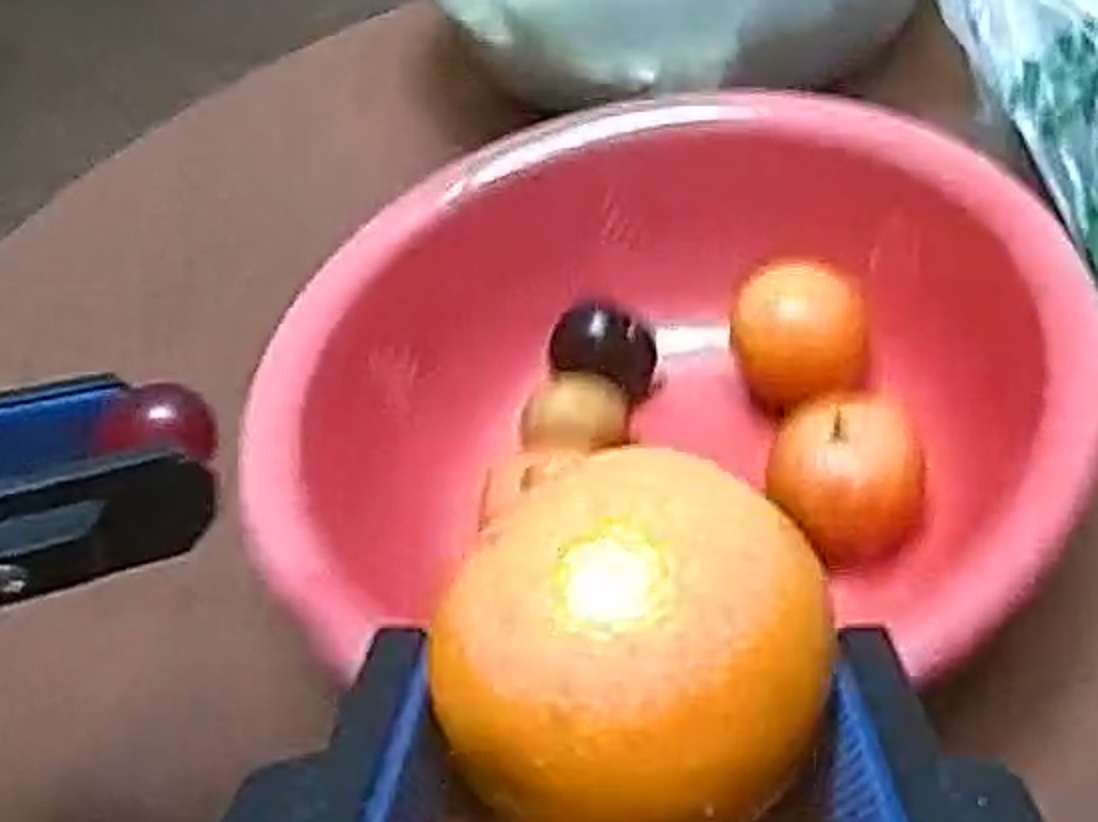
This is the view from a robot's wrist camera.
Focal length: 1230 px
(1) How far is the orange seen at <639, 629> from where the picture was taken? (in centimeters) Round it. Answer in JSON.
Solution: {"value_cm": 10}
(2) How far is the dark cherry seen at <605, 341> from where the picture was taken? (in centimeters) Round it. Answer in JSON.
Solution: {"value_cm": 32}
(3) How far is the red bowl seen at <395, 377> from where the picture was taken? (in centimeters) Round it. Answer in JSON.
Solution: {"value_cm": 32}
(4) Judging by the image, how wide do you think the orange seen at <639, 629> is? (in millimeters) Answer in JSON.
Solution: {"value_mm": 38}
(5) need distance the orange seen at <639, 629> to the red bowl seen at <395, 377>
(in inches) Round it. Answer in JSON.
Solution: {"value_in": 9}
